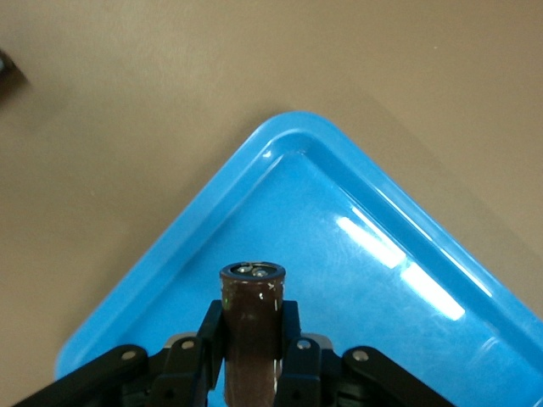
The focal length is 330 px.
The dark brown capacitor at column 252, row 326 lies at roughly 13.9 cm from the camera.
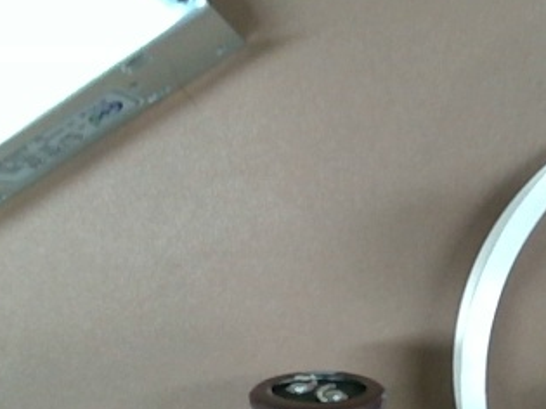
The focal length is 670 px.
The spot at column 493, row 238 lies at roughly 18.5 cm from the camera.
